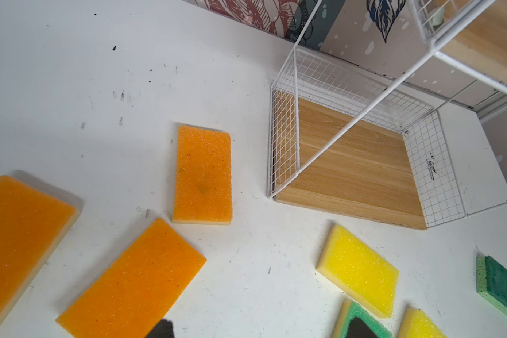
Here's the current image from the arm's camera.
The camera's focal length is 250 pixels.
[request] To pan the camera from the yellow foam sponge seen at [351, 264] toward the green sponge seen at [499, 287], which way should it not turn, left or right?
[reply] left
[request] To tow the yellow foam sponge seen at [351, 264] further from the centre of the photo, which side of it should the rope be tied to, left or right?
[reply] right
